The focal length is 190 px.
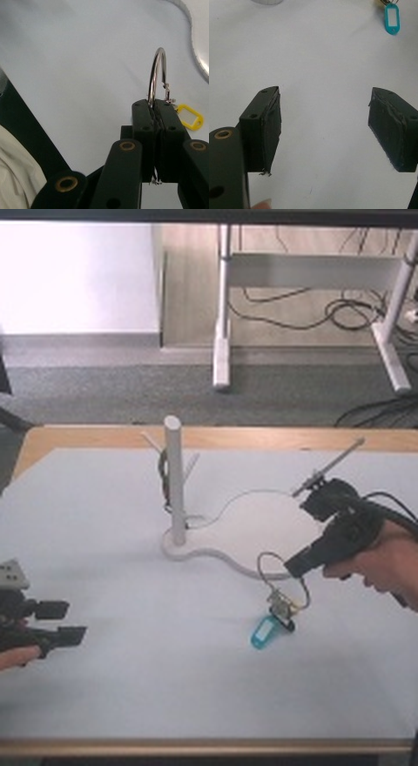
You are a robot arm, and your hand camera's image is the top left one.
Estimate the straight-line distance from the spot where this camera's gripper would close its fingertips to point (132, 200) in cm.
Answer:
6.8

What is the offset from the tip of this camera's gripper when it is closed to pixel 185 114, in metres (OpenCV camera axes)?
(0.076, 0.006, 0.120)

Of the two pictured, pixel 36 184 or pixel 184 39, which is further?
pixel 36 184

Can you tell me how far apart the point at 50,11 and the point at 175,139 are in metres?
0.325

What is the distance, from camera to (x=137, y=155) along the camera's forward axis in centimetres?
6.6

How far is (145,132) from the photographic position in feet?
0.257

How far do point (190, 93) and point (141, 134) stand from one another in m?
0.179

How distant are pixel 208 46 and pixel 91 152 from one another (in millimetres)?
210

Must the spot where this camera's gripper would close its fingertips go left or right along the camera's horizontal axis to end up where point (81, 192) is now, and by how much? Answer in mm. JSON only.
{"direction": "left", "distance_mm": 33}

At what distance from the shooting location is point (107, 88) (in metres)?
0.276

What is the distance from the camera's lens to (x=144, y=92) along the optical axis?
25.3 cm

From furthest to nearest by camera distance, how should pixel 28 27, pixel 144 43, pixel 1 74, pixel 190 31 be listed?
pixel 1 74 → pixel 28 27 → pixel 144 43 → pixel 190 31

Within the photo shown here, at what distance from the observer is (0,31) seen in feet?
1.205

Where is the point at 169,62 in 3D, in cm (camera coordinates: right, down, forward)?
(8.7, -5.7, 24.3)

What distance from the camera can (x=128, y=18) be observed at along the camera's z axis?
272 mm

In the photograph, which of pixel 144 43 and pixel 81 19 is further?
pixel 81 19

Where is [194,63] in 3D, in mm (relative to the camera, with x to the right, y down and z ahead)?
(116, -54, 229)

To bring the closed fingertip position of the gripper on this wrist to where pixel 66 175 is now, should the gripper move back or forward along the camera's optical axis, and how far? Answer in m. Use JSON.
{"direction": "back", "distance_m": 0.048}

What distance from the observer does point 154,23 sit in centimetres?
25.5

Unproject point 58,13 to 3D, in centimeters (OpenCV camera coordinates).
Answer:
(-7.2, -14.8, 32.1)

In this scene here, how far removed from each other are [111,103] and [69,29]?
0.463ft

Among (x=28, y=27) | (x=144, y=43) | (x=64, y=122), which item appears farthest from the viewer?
(x=28, y=27)

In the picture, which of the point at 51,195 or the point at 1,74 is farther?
the point at 1,74

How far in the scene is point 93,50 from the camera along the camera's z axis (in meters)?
0.290

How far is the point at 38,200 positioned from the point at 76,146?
239 mm

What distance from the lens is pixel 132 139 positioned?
0.080 metres

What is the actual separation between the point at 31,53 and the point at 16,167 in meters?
0.211
